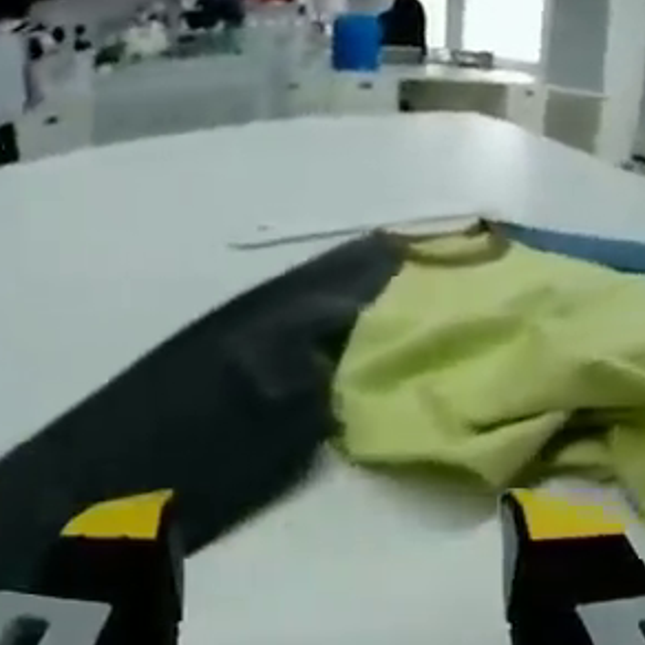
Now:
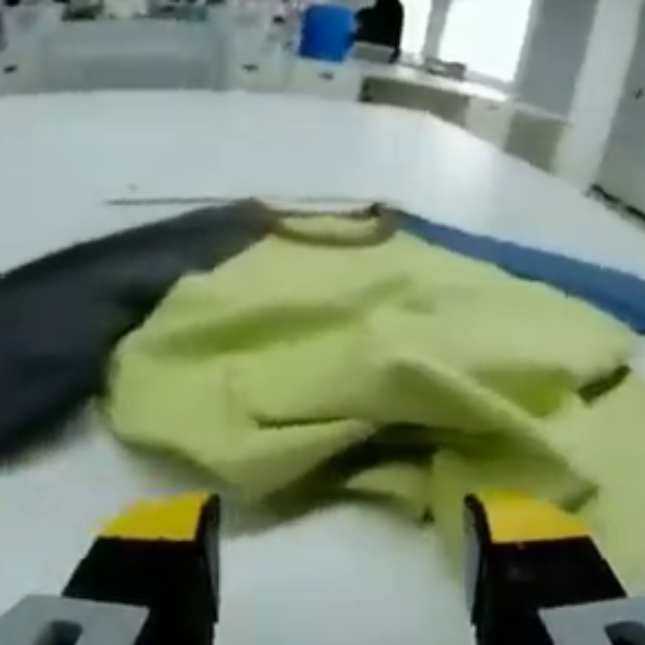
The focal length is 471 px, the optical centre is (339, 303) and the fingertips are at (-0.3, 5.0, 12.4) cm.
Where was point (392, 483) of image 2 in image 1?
[585, 456]
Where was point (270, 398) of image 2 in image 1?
[476, 406]
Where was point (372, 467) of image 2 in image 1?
[566, 447]
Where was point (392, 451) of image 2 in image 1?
[579, 433]
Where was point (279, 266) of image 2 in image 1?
[437, 289]
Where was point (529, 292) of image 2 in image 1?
[636, 284]
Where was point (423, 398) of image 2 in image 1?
[603, 387]
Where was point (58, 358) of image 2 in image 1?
[281, 400]
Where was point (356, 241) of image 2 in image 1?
[479, 257]
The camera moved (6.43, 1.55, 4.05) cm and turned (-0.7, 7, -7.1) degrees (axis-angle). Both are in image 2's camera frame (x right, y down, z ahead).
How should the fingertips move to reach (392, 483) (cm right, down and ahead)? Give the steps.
In image 1: (585, 456)
Lens distortion: too large to triangulate
Depth by eye ≈ 16.3 cm
Right of the camera ≈ 2.0 cm
Down from the camera ≈ 6.6 cm
From the fingertips = (right, down, depth) - fingertips = (2.0, 6.6, 16.3) - (-0.3, 5.0, 12.4) = (2.3, 1.6, 3.9) cm
Would the fingertips close on that exact spot? no
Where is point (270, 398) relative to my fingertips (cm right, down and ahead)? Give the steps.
In image 1: (476, 406)
Lens distortion: small
With the camera's turn undone = (476, 406) rotated by (0.7, -7, 7.1) degrees = (402, 410)
Shift in x = 402 - 270 = 132 px
Pixels from centre = 402 - 339 = 63 px
Depth = (focal length × move right - pixels from centre × move ahead) / shift = (471 × 6.43 - 63 × 4.05) / 132 = (3028.53 - 255.15) / 132 = 2773.38 / 132 = 21.0 cm
Right of the camera ≈ -3.2 cm
Down from the camera ≈ 4.4 cm
From the fingertips = (right, down, depth) - fingertips = (-3.2, 4.4, 21.0) - (-0.3, 5.0, 12.4) = (-2.9, -0.6, 8.6) cm
Would the fingertips close on that exact spot? no
